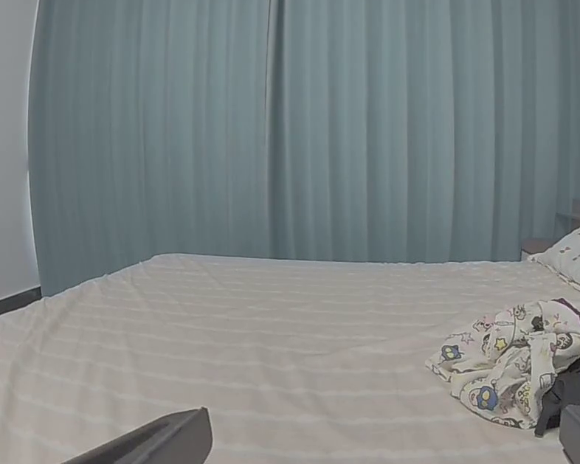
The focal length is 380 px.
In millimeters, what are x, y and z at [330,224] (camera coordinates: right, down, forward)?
(199, -37, 1926)

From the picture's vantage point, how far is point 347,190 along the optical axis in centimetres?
187.6

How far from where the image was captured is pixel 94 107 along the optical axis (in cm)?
222.1

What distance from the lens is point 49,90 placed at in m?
2.30

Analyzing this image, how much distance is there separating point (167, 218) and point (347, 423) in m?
1.86

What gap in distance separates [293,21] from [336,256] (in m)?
1.22

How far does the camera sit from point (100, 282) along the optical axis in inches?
52.67

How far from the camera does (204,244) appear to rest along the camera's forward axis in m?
2.13

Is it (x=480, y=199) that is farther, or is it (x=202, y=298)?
(x=480, y=199)

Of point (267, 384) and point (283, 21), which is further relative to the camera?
point (283, 21)

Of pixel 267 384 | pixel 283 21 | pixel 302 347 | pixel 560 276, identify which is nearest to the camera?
pixel 267 384

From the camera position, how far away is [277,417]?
56.4 cm

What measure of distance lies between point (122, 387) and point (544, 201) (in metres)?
1.91

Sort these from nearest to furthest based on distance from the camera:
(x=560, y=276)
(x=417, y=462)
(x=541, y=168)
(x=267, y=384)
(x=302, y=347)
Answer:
1. (x=417, y=462)
2. (x=267, y=384)
3. (x=302, y=347)
4. (x=560, y=276)
5. (x=541, y=168)

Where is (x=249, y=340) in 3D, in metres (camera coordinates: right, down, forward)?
(-0.094, 0.240, 0.851)

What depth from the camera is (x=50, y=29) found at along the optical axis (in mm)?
2247

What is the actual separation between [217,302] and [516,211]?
1.47 metres

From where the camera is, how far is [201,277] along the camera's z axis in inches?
54.97

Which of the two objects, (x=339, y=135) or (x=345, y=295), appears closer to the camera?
(x=345, y=295)

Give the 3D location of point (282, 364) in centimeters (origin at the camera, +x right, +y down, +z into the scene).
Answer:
(-2.1, 25.6, 72.9)

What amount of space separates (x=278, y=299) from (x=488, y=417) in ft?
2.40

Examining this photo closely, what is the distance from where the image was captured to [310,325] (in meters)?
0.92

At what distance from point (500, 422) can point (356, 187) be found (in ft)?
4.86
